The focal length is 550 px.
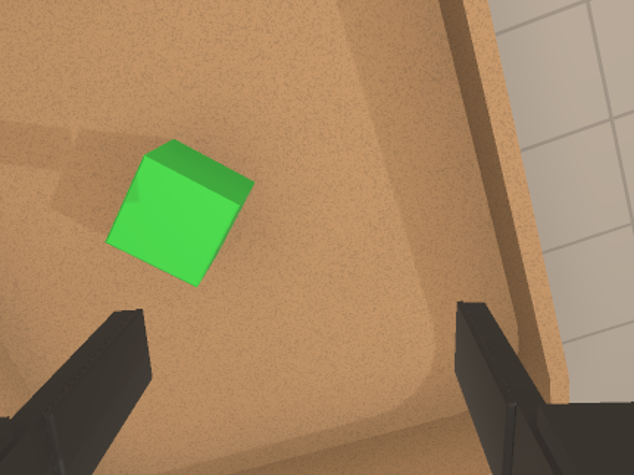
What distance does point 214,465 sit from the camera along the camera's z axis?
0.956 ft

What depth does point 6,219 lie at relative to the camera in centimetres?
25.2

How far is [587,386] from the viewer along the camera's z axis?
0.27 metres

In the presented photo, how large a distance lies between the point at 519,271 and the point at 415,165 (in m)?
0.06

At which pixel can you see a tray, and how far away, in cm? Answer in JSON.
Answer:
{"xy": [266, 83], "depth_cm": 22.6}

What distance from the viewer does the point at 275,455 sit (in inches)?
11.31

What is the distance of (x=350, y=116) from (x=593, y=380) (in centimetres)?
17.7

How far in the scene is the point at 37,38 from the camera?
0.740ft

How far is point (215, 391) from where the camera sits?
0.28 meters

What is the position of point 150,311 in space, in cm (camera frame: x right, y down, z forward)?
(-7.7, 3.4, 26.3)

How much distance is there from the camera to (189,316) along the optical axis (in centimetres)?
26.3

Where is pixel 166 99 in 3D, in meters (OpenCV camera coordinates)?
(-0.061, -0.057, 0.230)

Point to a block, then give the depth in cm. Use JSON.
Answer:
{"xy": [178, 211], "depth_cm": 20.6}

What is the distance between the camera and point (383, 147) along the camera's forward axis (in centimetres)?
23.2
